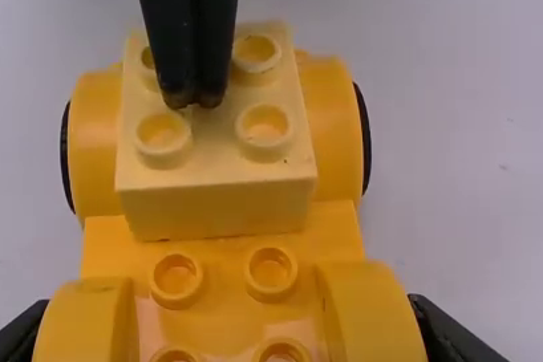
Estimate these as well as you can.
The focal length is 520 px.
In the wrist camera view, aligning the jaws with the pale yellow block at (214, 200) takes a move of 0 inches to the left and 1 inch up.
